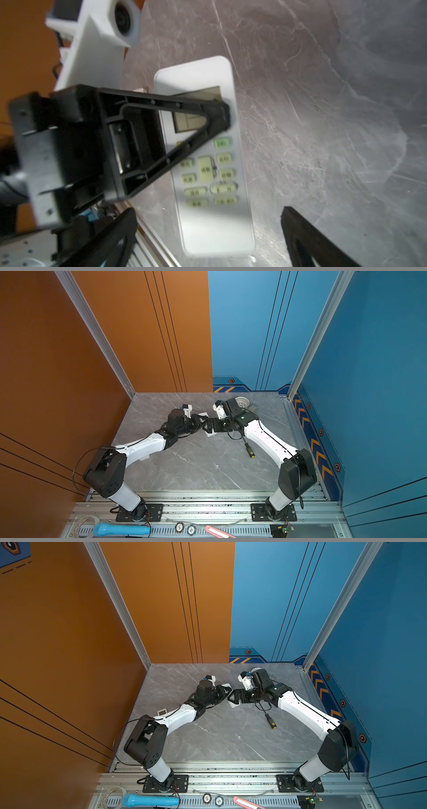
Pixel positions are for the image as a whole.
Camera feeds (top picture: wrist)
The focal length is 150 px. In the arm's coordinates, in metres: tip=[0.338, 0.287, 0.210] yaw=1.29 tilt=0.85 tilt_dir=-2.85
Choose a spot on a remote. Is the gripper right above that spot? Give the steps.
Remote: at (216, 231)
Where the gripper would land: (215, 209)
Error right in the picture ≈ -0.002 m
Error up in the picture ≈ -0.014 m
Picture right, in the arm's axes = (cos(yaw), sin(yaw)) = (cos(1.29), sin(1.29)) = (0.277, 0.961)
Picture up, in the arm's axes = (-sin(yaw), cos(yaw)) = (-0.961, 0.277)
Move = error right * picture right + error up * picture up = -0.002 * (0.277, 0.961) + (-0.014) * (-0.961, 0.277) = (0.013, -0.006) m
Goal = tip + move = (0.338, 0.287) + (0.013, -0.006) = (0.351, 0.281) m
Length of the move = sqrt(0.013^2 + (-0.006)^2) = 0.014 m
Lined up (within 0.02 m)? 0.014 < 0.02, so yes
